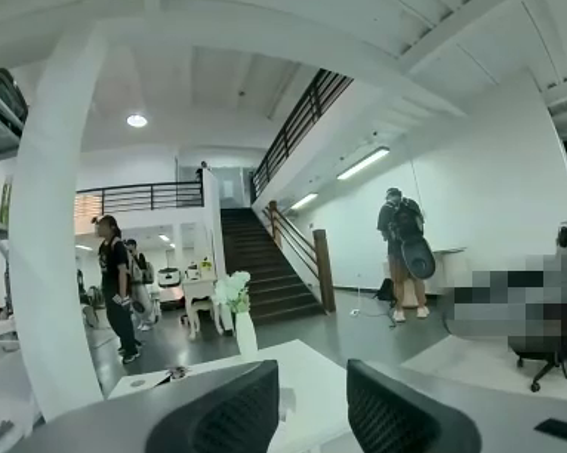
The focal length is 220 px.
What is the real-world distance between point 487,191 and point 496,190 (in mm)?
110

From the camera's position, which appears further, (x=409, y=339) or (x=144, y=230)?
(x=144, y=230)

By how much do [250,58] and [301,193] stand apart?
312.9cm

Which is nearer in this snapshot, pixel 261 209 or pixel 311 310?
pixel 311 310

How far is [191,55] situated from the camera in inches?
155.93

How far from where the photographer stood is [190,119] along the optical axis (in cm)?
590.4

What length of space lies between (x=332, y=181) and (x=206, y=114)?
4.088 metres

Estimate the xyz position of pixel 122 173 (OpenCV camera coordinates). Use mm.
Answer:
(-4604, -1565, 5780)

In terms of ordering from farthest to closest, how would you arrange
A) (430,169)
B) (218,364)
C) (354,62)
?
(430,169) > (354,62) > (218,364)

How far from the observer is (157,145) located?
6.209m

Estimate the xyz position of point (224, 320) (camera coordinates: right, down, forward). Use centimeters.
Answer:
(-77.9, 119.1, 269.9)

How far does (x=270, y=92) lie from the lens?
5.371 meters

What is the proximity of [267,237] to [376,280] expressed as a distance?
2.590 metres

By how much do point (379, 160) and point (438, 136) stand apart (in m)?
1.149

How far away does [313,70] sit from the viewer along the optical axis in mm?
4208

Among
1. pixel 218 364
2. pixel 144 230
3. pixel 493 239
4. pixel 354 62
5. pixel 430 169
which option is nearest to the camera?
pixel 218 364

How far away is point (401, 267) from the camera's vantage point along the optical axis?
8.249 ft

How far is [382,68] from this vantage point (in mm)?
1622

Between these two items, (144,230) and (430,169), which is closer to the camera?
(430,169)

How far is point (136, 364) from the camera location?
6.385 feet

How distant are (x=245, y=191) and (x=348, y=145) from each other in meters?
4.094

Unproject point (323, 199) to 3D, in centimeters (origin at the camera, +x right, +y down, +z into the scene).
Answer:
(91.1, -63.9, 509.2)

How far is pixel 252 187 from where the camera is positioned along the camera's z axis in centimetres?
666.1
